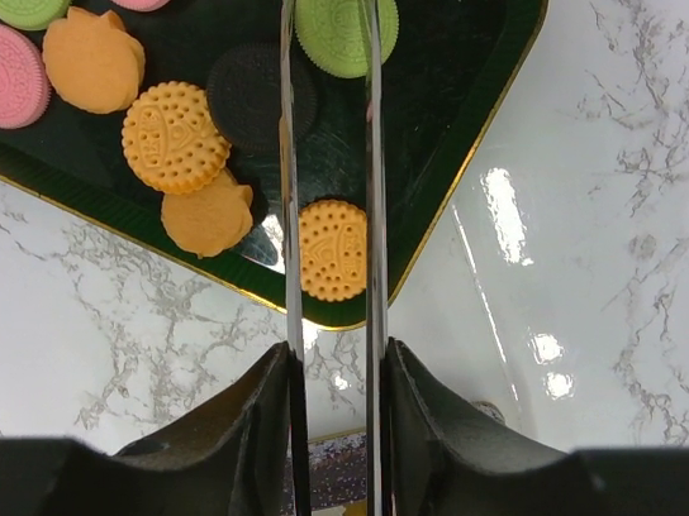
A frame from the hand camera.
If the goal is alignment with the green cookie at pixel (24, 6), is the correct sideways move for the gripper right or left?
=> Left
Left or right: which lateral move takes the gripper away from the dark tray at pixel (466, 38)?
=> Left
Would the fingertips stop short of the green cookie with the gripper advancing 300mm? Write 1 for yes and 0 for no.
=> 0
